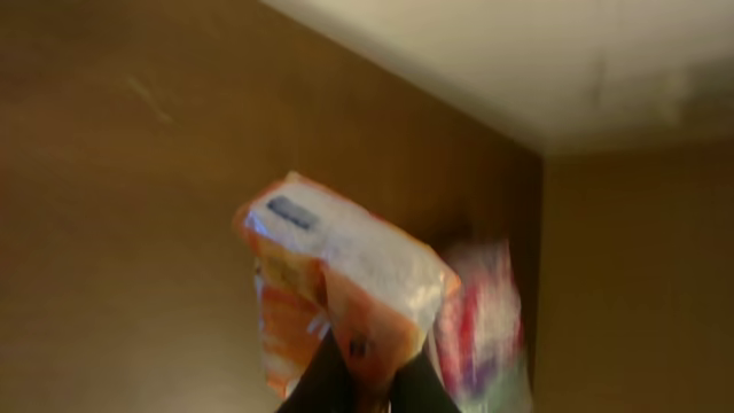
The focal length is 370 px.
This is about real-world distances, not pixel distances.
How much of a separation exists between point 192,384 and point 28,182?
0.487ft

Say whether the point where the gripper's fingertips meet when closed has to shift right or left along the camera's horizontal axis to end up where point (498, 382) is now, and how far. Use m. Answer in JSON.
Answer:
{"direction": "right", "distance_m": 0.146}

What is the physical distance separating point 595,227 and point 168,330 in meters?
0.562

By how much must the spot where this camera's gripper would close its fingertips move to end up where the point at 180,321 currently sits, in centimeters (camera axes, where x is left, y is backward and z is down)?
(11.5, -13.7, 3.8)

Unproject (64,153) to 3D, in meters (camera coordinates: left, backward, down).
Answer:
(0.158, -0.194, -0.027)

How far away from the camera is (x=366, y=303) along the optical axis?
2.93 inches

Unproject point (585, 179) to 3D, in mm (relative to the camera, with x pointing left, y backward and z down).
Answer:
(-341, -568, -39)

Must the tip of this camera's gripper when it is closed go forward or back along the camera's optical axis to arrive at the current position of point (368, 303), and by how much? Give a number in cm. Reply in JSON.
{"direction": "back", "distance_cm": 2.0}

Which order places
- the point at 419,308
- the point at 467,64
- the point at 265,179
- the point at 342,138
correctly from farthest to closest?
the point at 467,64 → the point at 342,138 → the point at 265,179 → the point at 419,308

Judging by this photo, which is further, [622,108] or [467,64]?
[622,108]

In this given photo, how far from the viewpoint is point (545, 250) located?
588 mm

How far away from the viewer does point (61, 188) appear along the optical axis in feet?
0.633

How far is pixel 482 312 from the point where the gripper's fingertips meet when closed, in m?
0.314

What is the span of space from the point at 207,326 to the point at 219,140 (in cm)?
12.4

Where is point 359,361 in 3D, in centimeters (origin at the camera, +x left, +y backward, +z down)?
(0.1, -7.3, 3.1)

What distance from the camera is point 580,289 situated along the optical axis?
54.2cm

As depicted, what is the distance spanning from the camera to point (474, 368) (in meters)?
0.365

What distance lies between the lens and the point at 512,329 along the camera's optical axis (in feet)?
1.378

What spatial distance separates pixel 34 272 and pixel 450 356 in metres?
0.308

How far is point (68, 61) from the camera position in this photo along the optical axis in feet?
0.641

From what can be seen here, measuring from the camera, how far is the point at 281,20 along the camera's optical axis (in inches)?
11.27

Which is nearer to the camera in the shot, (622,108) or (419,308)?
(419,308)

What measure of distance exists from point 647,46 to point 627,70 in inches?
1.80

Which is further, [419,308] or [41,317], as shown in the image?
[41,317]

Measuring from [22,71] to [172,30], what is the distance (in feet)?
0.268

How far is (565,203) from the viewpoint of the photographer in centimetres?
58.2

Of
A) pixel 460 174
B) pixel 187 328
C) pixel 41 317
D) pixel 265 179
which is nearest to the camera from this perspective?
pixel 41 317
